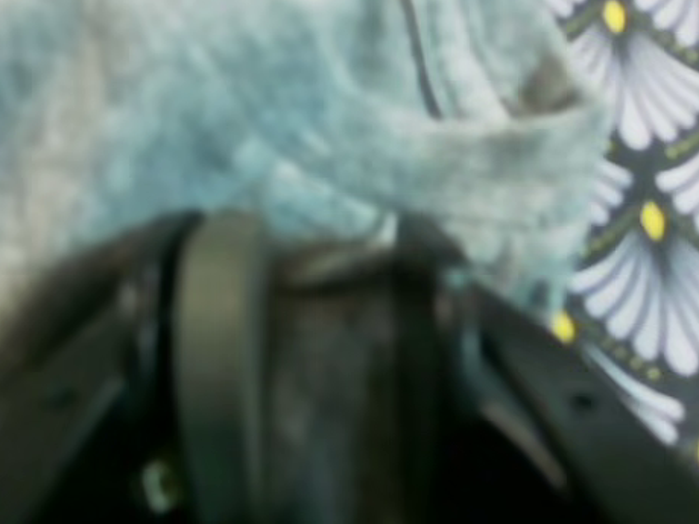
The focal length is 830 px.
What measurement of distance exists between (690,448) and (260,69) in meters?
0.09

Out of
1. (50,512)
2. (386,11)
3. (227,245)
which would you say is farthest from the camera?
(386,11)

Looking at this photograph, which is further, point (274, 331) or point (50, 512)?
point (274, 331)

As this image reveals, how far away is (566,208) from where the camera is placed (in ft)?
0.39

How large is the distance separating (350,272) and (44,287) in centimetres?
3.8

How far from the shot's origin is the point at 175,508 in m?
0.09

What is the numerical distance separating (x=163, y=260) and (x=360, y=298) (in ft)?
0.09

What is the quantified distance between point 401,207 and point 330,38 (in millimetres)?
24

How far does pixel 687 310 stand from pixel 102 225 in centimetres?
9.5

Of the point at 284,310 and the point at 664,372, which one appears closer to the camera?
the point at 284,310

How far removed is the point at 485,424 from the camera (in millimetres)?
84

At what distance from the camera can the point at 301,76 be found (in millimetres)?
112

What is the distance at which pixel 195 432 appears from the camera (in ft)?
0.30

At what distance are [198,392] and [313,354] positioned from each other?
1.9cm

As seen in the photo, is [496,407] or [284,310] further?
[284,310]

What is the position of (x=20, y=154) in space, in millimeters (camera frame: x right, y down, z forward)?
(-41, -13, 103)

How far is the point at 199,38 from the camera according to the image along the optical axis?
0.11 m

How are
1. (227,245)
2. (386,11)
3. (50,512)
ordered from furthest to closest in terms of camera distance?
1. (386,11)
2. (227,245)
3. (50,512)

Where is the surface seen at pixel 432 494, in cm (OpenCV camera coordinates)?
(1.0, 2.8, 9.7)

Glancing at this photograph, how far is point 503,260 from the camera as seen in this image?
0.375 ft

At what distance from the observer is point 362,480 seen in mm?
101

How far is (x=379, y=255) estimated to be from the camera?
0.358 ft

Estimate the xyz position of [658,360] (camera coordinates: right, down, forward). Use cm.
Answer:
(5.0, 1.6, 13.5)
